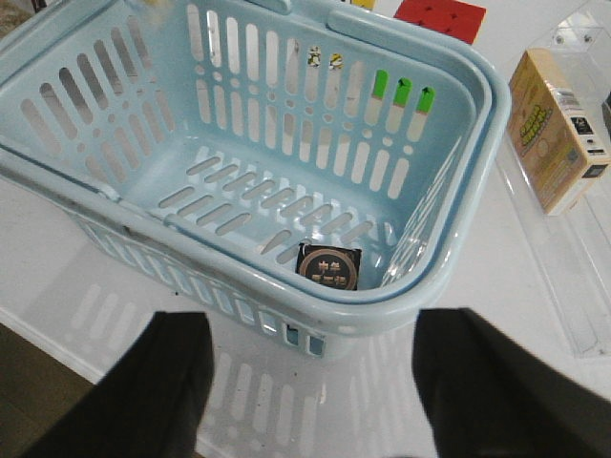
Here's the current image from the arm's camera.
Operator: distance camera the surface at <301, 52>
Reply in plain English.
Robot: The surface at <301, 52> has a depth from the camera of 37.8 cm.
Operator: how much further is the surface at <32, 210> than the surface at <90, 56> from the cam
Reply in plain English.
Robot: The difference in camera distance, the surface at <32, 210> minus the surface at <90, 56>, is 10.1 cm.
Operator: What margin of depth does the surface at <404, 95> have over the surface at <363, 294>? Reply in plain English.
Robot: With the surface at <363, 294> set to zero depth, the surface at <404, 95> sits at 15.2 cm.
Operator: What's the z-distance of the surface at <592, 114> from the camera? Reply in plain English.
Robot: Along the camera's viewing axis, the surface at <592, 114> is 44.5 cm out.
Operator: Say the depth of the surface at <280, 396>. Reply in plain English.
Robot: In this image, the depth of the surface at <280, 396> is roughly 37.3 cm.
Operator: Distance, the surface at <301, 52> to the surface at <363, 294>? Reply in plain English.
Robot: The surface at <363, 294> lies at a distance from the surface at <301, 52> of about 23.1 cm.
